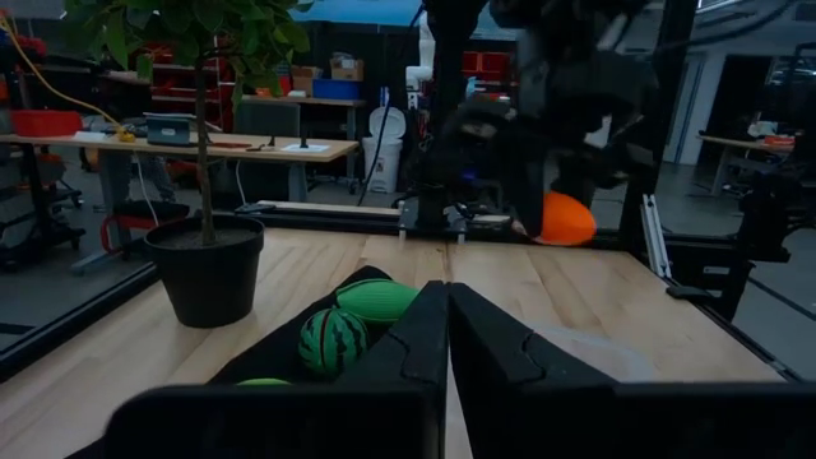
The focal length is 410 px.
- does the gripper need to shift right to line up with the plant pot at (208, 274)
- No
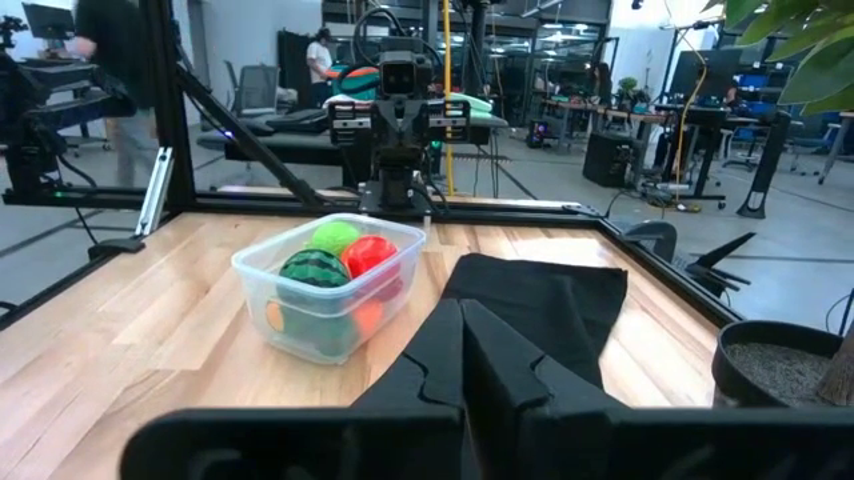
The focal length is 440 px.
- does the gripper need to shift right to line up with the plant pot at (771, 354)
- Yes
